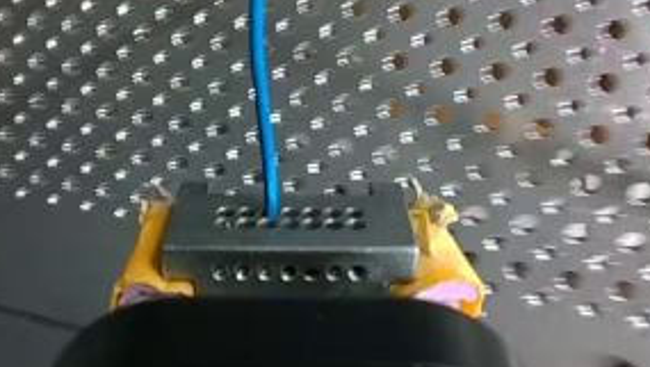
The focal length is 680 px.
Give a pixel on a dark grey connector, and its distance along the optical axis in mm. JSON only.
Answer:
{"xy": [286, 231], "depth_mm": 120}

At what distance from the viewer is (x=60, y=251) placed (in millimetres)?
357

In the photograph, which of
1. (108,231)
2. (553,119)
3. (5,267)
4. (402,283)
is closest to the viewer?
(402,283)

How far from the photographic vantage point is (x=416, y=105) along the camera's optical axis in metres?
0.289

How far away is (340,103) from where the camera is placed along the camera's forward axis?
0.300 metres

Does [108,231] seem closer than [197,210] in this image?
No

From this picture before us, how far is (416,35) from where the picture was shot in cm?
28.4

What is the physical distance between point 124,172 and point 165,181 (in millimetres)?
25

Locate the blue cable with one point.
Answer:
(263, 51)

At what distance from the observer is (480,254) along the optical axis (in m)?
0.294

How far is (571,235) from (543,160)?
0.033m

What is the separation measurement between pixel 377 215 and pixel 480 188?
0.567 ft

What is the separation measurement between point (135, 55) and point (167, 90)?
2.3cm

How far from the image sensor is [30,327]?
0.373m

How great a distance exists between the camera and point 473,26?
0.907 ft

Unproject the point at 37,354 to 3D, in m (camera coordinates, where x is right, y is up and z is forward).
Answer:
(-0.161, -0.096, 0.375)

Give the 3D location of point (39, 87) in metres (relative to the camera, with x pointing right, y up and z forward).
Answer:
(-0.144, 0.049, 0.340)

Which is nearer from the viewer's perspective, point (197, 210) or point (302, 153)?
point (197, 210)

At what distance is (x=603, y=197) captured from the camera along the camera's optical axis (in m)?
0.276
